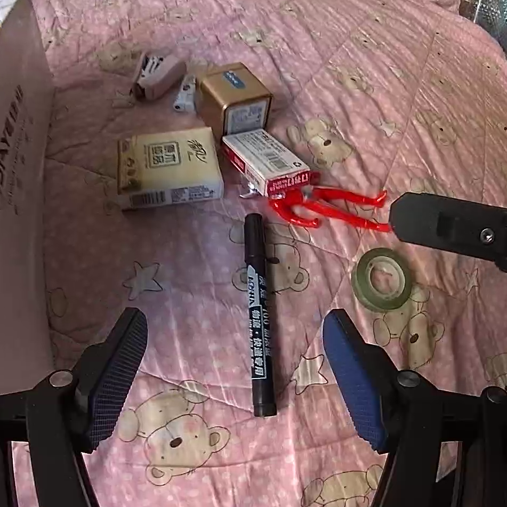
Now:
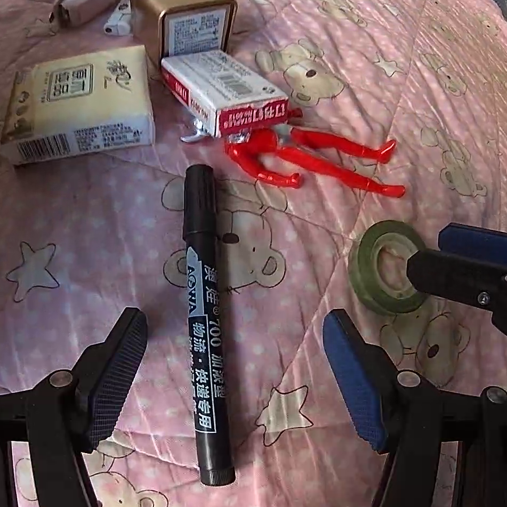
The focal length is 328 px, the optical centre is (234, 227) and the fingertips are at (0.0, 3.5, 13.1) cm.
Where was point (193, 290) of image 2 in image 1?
[252, 290]
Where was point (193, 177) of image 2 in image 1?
[250, 222]
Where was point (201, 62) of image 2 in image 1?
[250, 140]
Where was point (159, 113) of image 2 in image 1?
[225, 178]
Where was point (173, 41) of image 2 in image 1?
[231, 124]
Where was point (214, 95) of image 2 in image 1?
[262, 169]
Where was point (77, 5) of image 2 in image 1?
[151, 84]
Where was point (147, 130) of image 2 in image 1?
[219, 190]
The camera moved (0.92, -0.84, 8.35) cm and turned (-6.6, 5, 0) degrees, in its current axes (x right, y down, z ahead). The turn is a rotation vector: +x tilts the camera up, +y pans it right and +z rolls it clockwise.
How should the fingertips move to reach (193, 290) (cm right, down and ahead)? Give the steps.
In image 1: (252, 290)
Lens distortion: small
Corrected for the turn = (252, 290) rotated by (6.6, -5, 0) degrees = (223, 251)
Parallax in y = 251 − 290 = -39 px
Pixels from centre = 251 − 227 = 24 px
Depth = (focal length × move down − pixels from centre × move ahead) / parallax = (328 × (-0.84) − 24 × 8.35) / (-39) = (-275.52 − 200.4) / (-39) = -475.92 / (-39) = 12.2 cm
Right of the camera = (x − centre x) × depth / focal length = (193 − 234) × 12.2 / 328 = -1.5 cm
Down from the camera = (y − centre y) × depth / focal length = (290 − 227) × 12.2 / 328 = 2.3 cm
From the fingertips = (right, down, depth) − fingertips = (-1.5, 2.3, 12.2) − (0.0, 3.5, 13.1) = (-1.5, -1.2, -0.9) cm
Between the fingers? maybe
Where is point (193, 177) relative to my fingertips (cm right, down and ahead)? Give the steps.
In image 1: (250, 222)
Lens distortion: small
Corrected for the turn = (250, 222) rotated by (6.6, -5, 0) degrees = (221, 184)
Parallax in x = 221 − 193 = 28 px
Pixels from centre = 221 − 234 = -13 px
Depth = (focal length × move right − pixels from centre × move ahead) / parallax = (328 × 0.92 − (-13) × 8.35) / 28 = (301.76 − (-108.55)) / 28 = 410.31 / 28 = 14.7 cm
Right of the camera = (x − centre x) × depth / focal length = (193 − 234) × 14.7 / 328 = -1.8 cm
Down from the camera = (y − centre y) × depth / focal length = (177 − 227) × 14.7 / 328 = -2.2 cm
From the fingertips = (right, down, depth) − fingertips = (-1.8, -2.2, 14.7) − (0.0, 3.5, 13.1) = (-1.8, -5.7, 1.6) cm
Between the fingers? no
